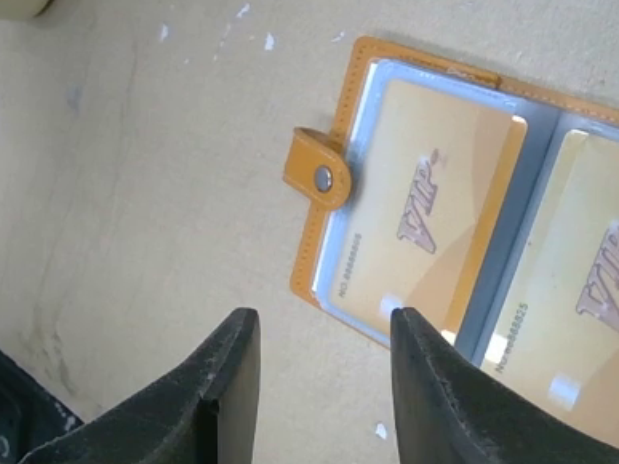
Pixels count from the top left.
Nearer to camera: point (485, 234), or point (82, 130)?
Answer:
That would be point (485, 234).
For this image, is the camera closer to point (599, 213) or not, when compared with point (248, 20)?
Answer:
yep
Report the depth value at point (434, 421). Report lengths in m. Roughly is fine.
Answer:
The camera is 0.08 m from point (434, 421).
